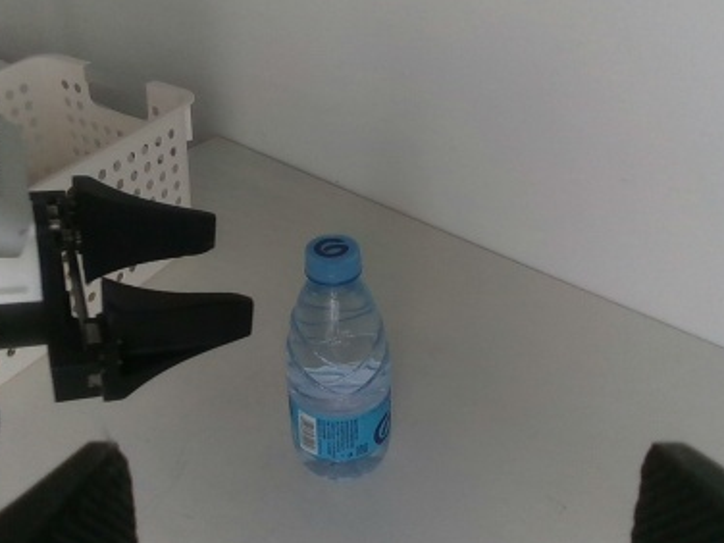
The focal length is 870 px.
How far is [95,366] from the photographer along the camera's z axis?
1.143ft

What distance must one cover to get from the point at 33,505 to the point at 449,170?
66.7 cm

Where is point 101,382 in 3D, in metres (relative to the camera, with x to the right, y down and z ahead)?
(-0.107, 0.045, 0.354)

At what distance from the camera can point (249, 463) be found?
1.912 feet

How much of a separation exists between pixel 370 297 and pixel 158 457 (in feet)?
0.640

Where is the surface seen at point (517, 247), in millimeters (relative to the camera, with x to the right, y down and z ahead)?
(130, -20, 737)

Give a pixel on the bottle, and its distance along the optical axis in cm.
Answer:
[341, 368], 49.9 cm

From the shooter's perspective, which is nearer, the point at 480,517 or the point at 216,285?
the point at 480,517

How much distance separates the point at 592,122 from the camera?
640 millimetres

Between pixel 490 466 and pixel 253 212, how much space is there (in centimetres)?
38.4

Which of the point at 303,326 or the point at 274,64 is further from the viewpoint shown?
the point at 274,64

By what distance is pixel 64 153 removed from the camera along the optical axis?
0.798m

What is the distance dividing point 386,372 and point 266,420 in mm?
129

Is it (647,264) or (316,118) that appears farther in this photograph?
(316,118)

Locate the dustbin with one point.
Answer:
(18, 114)

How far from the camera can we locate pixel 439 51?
693 mm

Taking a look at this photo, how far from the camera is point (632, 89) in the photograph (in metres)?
0.608

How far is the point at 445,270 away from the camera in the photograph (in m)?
0.779

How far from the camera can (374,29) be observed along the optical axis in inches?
28.42
